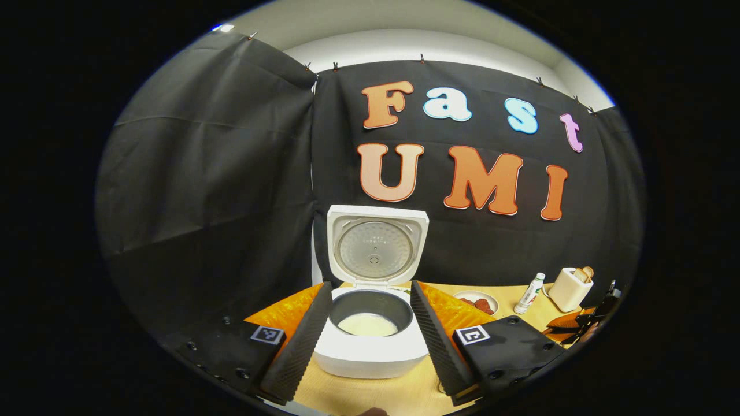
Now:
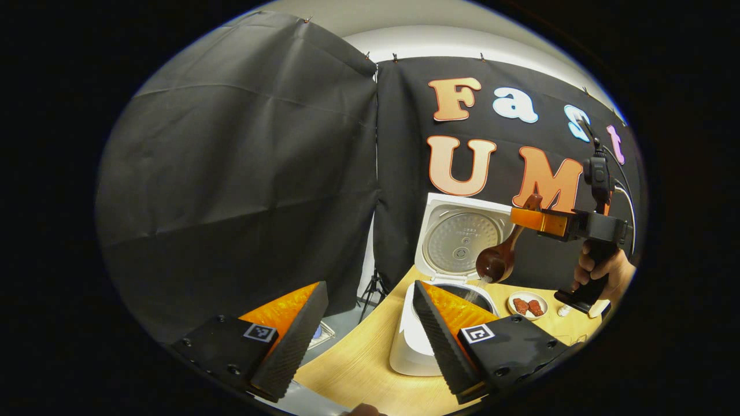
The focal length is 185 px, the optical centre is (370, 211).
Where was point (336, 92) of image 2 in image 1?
[266, 109]
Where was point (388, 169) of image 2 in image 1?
[322, 180]
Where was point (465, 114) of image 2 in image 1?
[394, 119]
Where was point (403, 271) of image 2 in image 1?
hidden
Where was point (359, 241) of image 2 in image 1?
[301, 251]
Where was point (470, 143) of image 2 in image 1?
[398, 148]
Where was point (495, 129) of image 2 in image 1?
[424, 132]
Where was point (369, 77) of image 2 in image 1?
[307, 89]
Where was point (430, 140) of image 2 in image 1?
[360, 148]
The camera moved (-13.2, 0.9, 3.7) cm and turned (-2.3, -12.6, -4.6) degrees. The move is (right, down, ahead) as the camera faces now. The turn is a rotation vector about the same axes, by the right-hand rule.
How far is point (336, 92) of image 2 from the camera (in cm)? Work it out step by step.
Same point in image 1: (266, 109)
Lens distortion: too large to triangulate
Estimated depth ≈ 64.9 cm
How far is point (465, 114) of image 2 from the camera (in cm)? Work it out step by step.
Same point in image 1: (394, 119)
Lens distortion: too large to triangulate
Estimated depth ≈ 71.5 cm
